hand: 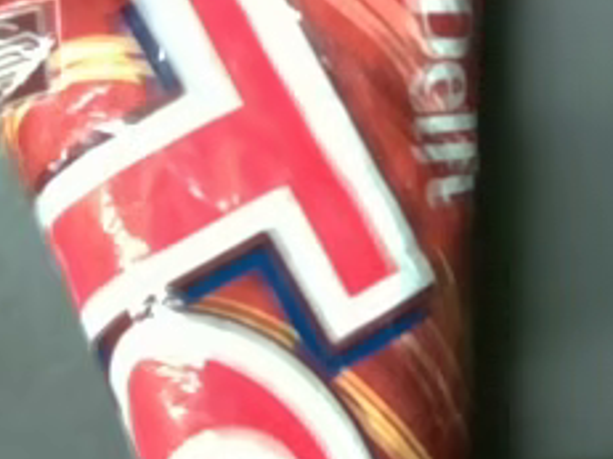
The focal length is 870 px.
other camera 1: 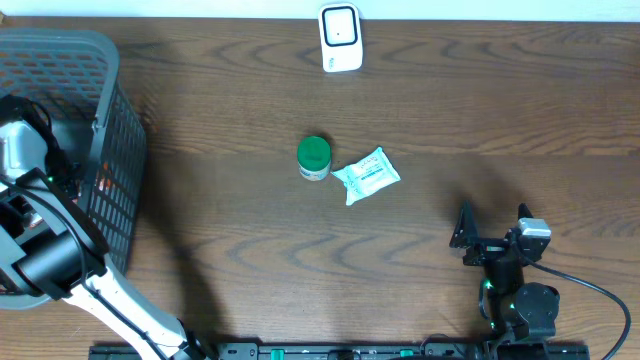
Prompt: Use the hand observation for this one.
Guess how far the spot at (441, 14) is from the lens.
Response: About 7.2 centimeters from the camera.

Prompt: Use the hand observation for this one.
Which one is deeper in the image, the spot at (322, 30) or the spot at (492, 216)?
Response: The spot at (492, 216) is further.

